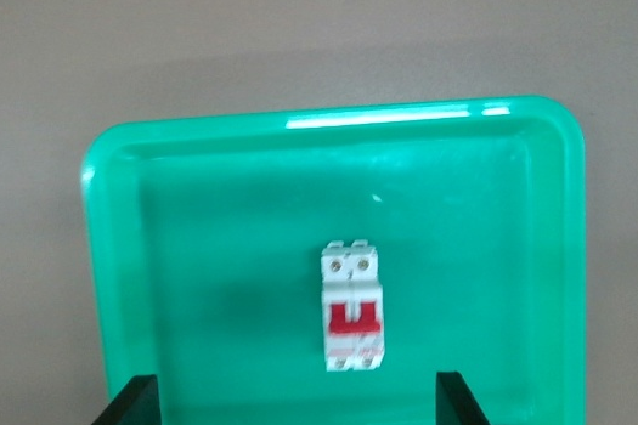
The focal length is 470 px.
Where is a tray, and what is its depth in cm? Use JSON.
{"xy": [181, 233], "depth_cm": 34.3}
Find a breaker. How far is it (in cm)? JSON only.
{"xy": [353, 322], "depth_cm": 28.1}
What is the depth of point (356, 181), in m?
0.34
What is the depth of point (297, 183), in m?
0.34
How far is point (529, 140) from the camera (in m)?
0.32
